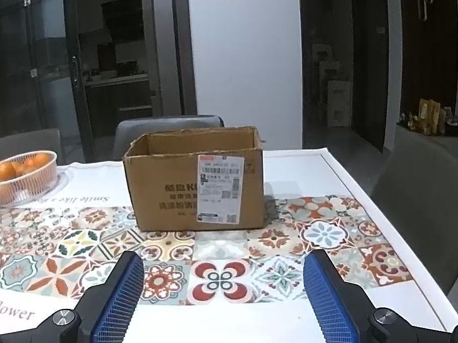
Q: Could the gripper sweep through the whole right half of the photo and hit the part of the patterned tile cloth at (57, 252)?
[a] no
[b] yes
A: a
Q: Of two statements, 'the patterned tile cloth at (57, 252) is left of the centre' and 'the patterned tile cloth at (57, 252) is right of the centre', which is false, the second or the first?
[a] the second
[b] the first
A: a
